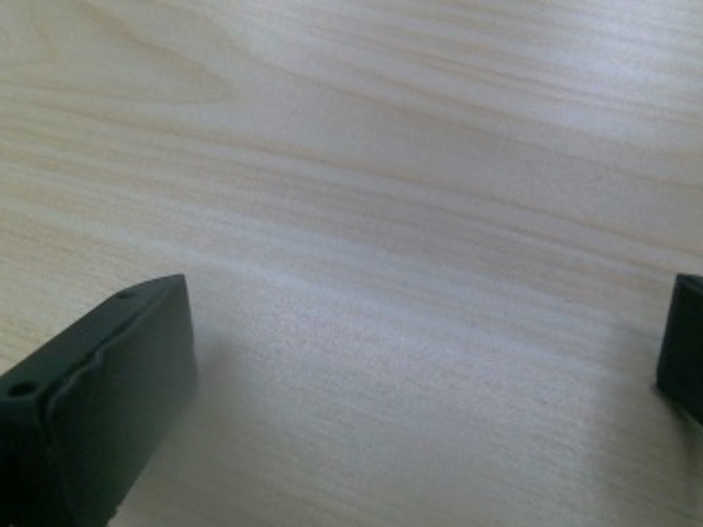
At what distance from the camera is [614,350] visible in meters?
0.102

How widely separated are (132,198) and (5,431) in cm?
8.6

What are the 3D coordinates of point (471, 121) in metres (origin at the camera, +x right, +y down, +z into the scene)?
(0.033, -0.038, 0.127)

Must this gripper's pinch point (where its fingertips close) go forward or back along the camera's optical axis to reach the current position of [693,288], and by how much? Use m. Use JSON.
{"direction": "back", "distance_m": 0.036}

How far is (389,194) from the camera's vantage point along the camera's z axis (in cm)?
12.1

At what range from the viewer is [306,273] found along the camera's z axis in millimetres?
116

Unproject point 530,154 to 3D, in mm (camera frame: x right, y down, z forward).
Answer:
(47, -28, 122)

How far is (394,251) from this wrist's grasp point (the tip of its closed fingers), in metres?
0.012

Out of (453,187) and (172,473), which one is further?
(453,187)

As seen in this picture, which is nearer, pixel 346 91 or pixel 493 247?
pixel 493 247

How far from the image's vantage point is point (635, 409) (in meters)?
0.097

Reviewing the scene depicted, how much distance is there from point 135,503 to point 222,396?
0.025 meters

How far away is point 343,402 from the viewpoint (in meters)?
0.104

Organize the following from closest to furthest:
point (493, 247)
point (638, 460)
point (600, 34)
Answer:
point (638, 460) → point (493, 247) → point (600, 34)

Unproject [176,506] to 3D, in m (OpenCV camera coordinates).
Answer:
(-0.035, 0.049, 0.099)

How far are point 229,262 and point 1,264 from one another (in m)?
0.058

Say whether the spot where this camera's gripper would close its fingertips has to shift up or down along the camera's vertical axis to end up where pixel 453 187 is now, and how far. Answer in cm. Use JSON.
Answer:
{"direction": "up", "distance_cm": 2.6}

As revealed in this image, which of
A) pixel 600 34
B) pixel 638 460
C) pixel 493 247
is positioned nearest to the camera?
pixel 638 460

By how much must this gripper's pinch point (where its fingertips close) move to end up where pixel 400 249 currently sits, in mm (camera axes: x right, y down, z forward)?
(-4, -10, 4)

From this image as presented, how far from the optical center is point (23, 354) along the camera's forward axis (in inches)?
4.57

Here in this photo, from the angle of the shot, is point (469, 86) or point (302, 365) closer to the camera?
point (302, 365)

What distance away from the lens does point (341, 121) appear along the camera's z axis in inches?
5.16

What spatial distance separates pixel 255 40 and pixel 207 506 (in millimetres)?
125

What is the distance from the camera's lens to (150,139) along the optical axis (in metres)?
0.135

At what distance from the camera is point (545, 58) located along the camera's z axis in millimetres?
133

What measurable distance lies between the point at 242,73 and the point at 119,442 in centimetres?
10.9

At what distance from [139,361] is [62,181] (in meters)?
0.086
